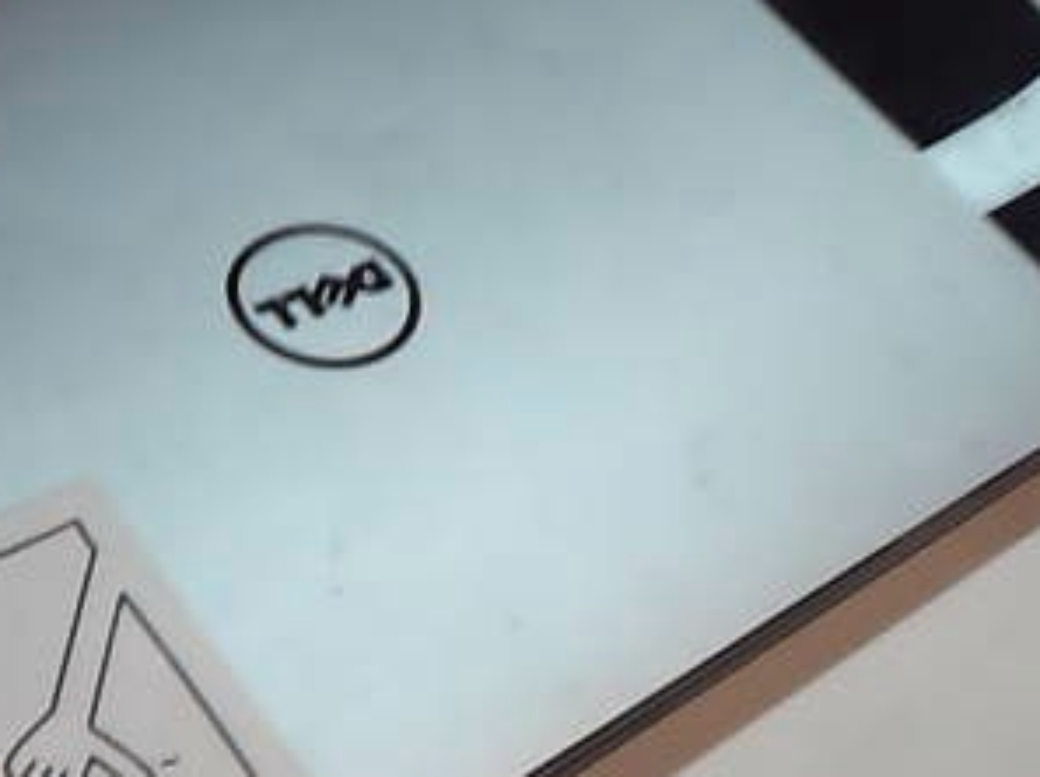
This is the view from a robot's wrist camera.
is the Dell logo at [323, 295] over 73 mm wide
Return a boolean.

False

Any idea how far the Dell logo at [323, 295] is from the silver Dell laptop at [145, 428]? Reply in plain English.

51 mm or so.

